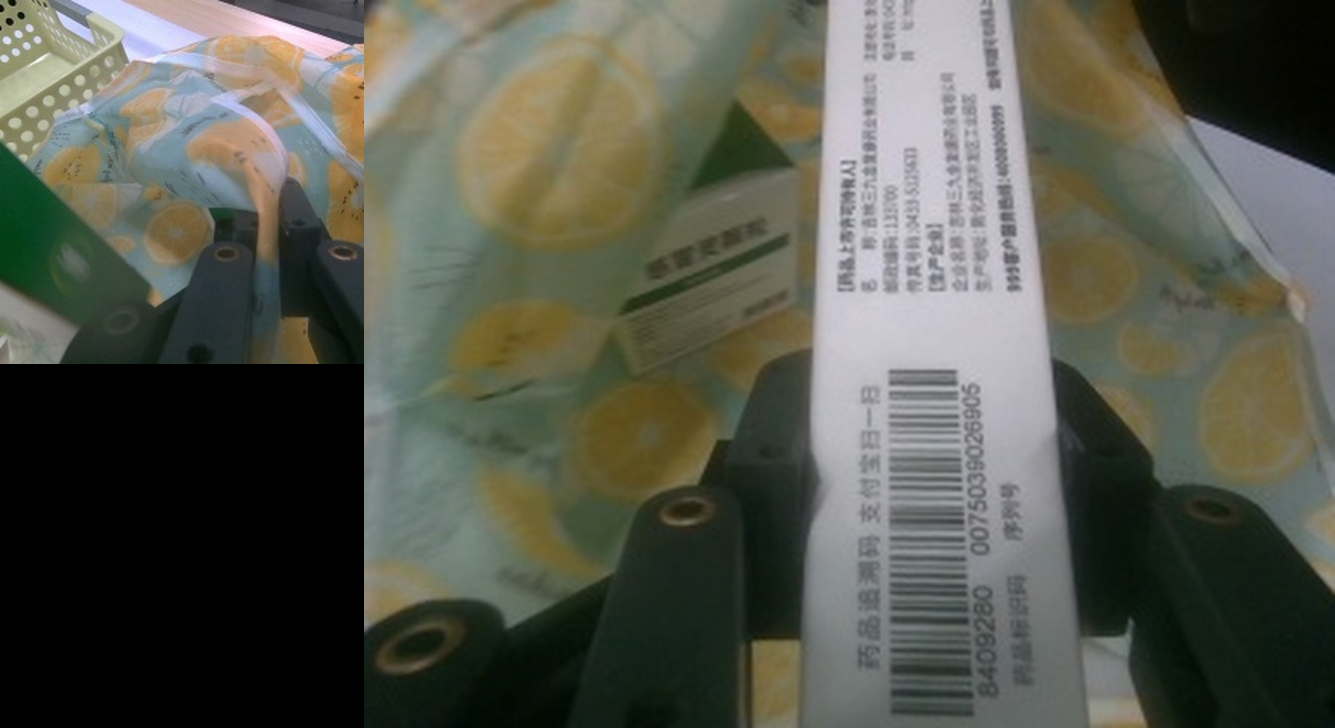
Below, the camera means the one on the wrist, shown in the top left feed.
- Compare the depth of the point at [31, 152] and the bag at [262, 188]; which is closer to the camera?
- the bag at [262, 188]
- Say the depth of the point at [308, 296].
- 7.4 centimetres
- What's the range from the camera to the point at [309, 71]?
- 16.2 centimetres
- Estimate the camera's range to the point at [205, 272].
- 6.5 centimetres
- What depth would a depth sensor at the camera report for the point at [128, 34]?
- 44.7 centimetres
